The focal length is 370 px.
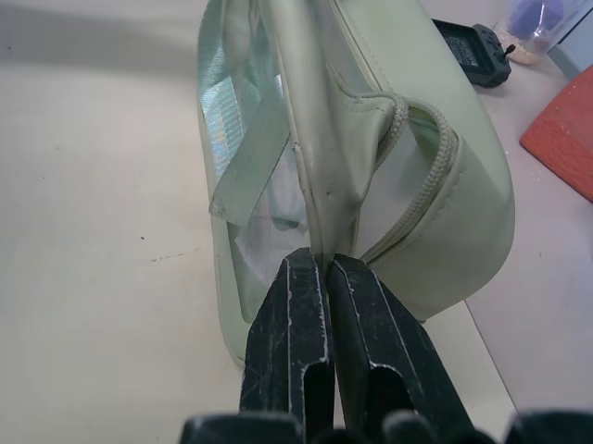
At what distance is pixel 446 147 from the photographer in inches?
3.70

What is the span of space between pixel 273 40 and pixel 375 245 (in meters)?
0.067

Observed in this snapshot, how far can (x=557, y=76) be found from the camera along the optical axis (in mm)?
562

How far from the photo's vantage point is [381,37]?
0.440 ft

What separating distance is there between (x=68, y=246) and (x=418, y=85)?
0.211 metres

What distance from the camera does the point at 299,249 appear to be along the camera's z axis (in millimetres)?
92

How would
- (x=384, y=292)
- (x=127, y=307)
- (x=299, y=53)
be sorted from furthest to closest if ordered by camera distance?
(x=127, y=307) > (x=299, y=53) > (x=384, y=292)

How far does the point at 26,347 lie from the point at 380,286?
0.197 meters

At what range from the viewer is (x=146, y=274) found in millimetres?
223

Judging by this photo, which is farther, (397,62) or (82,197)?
(82,197)

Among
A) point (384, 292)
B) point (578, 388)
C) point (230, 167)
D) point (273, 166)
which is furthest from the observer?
point (578, 388)

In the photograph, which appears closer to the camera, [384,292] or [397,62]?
[384,292]

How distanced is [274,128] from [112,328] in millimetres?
157

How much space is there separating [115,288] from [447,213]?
0.622 ft

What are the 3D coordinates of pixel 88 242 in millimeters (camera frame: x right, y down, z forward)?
(-125, 12, 223)

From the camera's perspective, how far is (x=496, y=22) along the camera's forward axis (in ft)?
1.963

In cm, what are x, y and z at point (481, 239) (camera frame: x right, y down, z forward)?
(5.6, 0.4, 10.8)

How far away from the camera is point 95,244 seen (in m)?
0.223

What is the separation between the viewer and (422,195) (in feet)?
0.313

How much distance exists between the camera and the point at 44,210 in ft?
0.740

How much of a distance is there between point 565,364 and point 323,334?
313 millimetres

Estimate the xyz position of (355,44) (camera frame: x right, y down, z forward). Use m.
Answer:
(0.022, -0.064, 0.131)

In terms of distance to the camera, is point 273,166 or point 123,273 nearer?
point 273,166
